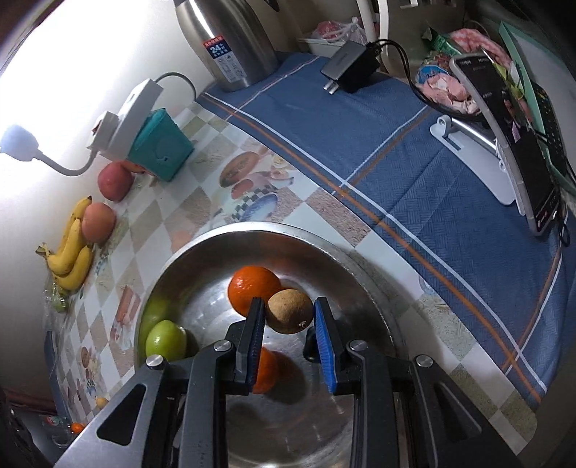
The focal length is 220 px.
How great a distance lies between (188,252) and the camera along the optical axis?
7.07 inches

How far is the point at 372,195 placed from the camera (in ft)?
0.580

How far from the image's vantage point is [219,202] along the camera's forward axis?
0.229 m

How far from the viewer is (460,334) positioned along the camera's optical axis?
0.365ft

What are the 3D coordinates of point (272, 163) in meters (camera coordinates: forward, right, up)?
(0.226, -0.016, 0.074)

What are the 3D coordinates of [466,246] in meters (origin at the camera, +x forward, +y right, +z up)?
(0.133, 0.139, -0.007)

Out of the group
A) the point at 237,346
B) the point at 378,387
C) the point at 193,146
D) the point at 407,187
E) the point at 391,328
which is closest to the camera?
the point at 378,387

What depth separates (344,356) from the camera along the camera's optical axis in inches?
2.87

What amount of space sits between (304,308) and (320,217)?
0.297ft

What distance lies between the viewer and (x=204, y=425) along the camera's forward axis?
39 millimetres

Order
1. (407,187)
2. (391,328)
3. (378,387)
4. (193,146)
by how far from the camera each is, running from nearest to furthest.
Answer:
(378,387), (391,328), (407,187), (193,146)

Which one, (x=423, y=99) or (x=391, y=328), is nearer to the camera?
(x=391, y=328)

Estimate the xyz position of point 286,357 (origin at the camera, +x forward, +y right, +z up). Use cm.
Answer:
(15.0, -0.1, -9.3)

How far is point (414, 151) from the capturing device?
0.589 ft

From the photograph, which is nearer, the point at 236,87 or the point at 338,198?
the point at 338,198

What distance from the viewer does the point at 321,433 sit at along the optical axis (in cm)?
11.5

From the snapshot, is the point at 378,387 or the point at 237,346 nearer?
the point at 378,387

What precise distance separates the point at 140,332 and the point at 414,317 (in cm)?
23.8

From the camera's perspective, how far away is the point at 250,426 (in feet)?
0.435

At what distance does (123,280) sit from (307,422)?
11.36 inches

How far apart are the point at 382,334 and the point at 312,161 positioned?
0.166 meters

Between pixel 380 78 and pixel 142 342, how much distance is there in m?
0.429

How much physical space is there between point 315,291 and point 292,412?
0.324ft
